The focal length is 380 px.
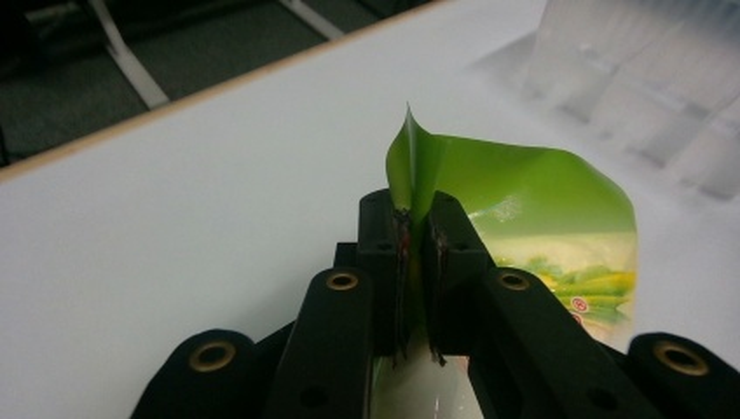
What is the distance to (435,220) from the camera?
8.9 centimetres

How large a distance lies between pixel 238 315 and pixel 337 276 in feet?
0.602

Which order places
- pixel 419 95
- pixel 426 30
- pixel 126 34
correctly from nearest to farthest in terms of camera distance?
pixel 419 95, pixel 426 30, pixel 126 34

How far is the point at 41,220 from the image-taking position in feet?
0.867

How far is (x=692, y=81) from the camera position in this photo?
385 mm

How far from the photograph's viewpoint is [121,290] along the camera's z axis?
237 mm

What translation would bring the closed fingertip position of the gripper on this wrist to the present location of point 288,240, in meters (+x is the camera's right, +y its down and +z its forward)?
(-0.067, 0.014, 0.154)

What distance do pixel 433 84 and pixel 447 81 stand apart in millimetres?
18

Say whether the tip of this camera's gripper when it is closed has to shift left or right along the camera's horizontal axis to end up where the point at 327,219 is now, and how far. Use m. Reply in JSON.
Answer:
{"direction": "left", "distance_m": 0.041}

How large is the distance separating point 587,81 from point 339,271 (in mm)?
358

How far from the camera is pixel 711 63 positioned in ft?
1.209

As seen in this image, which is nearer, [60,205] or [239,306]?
[239,306]

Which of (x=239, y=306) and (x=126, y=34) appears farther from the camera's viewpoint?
(x=126, y=34)

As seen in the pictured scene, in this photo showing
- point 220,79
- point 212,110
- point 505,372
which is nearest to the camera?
point 505,372

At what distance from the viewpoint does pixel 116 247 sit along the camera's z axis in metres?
0.256

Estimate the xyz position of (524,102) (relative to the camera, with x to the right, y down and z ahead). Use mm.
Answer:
(155, -109, 381)

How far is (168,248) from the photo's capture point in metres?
0.257

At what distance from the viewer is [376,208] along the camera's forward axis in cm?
9.8

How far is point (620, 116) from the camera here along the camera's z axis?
336 millimetres

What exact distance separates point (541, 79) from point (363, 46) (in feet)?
0.632

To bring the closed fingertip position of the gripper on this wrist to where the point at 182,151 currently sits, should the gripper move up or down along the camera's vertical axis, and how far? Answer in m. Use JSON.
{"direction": "up", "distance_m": 0.056}

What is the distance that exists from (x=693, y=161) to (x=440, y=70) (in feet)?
0.792

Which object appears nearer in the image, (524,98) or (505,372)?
(505,372)

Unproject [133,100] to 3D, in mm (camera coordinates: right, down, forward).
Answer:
(-834, -386, 1324)

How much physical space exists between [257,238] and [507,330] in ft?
0.755

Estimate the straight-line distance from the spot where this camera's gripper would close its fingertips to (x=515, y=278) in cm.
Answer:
4.4

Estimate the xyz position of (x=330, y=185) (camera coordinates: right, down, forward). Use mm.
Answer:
(-31, -19, 300)
